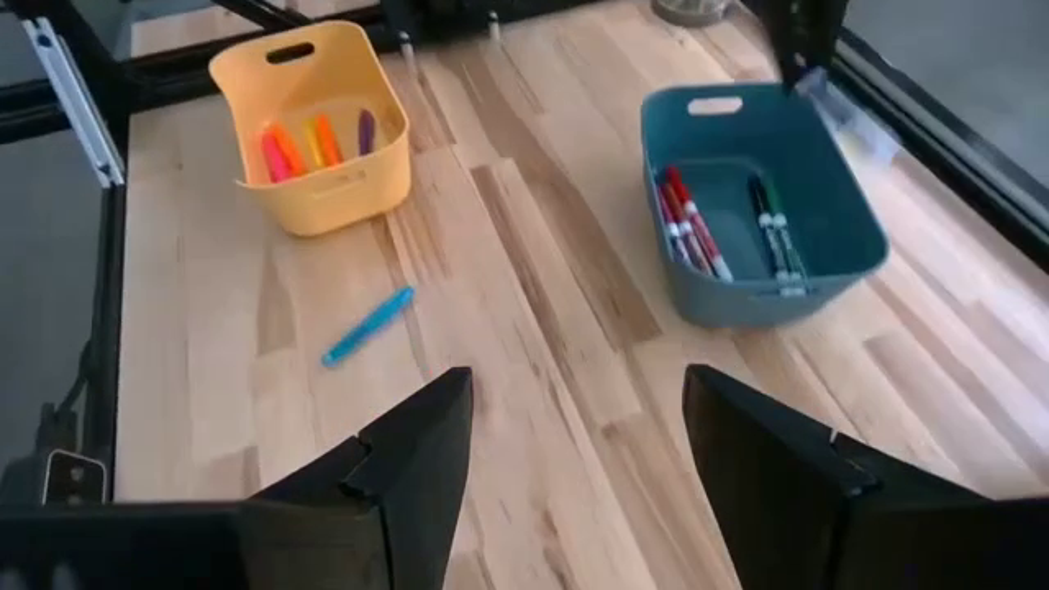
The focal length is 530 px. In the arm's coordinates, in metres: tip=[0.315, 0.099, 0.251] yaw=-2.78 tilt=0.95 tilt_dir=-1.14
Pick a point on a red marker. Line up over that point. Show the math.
Red marker: at (679, 190)
Going straight down, the gripper lands at: (587, 560)
Offset right in the picture ≈ 0.097 m
Offset up in the picture ≈ 0.299 m
Picture right, in the arm's axes = (cos(yaw), sin(yaw)) = (cos(-2.78), sin(-2.78)) = (-0.935, -0.354)
Picture up, in the arm's axes = (-sin(yaw), cos(yaw)) = (0.354, -0.935)
Move = offset right * picture right + offset up * picture up = 0.097 * (-0.935, -0.354) + 0.299 * (0.354, -0.935) = (0.015, -0.314) m
Goal = tip + move = (0.315, 0.099) + (0.015, -0.314) = (0.330, -0.215) m
Length of the move = sqrt(0.015^2 + (-0.314)^2) = 0.314 m
Lined up already (within 0.02 m)? 0.314 >= 0.02, so no
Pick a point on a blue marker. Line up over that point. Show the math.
Blue marker: at (395, 304)
Going straight down, the gripper lands at: (587, 560)
Offset right in the picture ≈ -0.144 m
Offset up in the picture ≈ 0.184 m
Picture right, in the arm's axes = (cos(yaw), sin(yaw)) = (cos(-2.78), sin(-2.78)) = (-0.935, -0.354)
Picture up, in the arm's axes = (-sin(yaw), cos(yaw)) = (0.354, -0.935)
Move = offset right * picture right + offset up * picture up = -0.144 * (-0.935, -0.354) + 0.184 * (0.354, -0.935) = (0.200, -0.121) m
Goal = tip + move = (0.315, 0.099) + (0.200, -0.121) = (0.515, -0.022) m
Length of the move = sqrt(0.200^2 + (-0.121)^2) = 0.234 m
Lined up already (within 0.02 m)? 0.234 >= 0.02, so no
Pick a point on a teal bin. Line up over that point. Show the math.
Teal bin: at (766, 140)
Going straight down, the gripper lands at: (587, 560)
Offset right in the picture ≈ 0.177 m
Offset up in the picture ≈ 0.339 m
Picture right, in the arm's axes = (cos(yaw), sin(yaw)) = (cos(-2.78), sin(-2.78)) = (-0.935, -0.354)
Picture up, in the arm's axes = (-sin(yaw), cos(yaw)) = (0.354, -0.935)
Move = offset right * picture right + offset up * picture up = 0.177 * (-0.935, -0.354) + 0.339 * (0.354, -0.935) = (-0.045, -0.380) m
Goal = tip + move = (0.315, 0.099) + (-0.045, -0.380) = (0.270, -0.281) m
Length of the move = sqrt((-0.045)^2 + (-0.380)^2) = 0.383 m
Lined up already (within 0.02 m)? 0.383 >= 0.02, so no
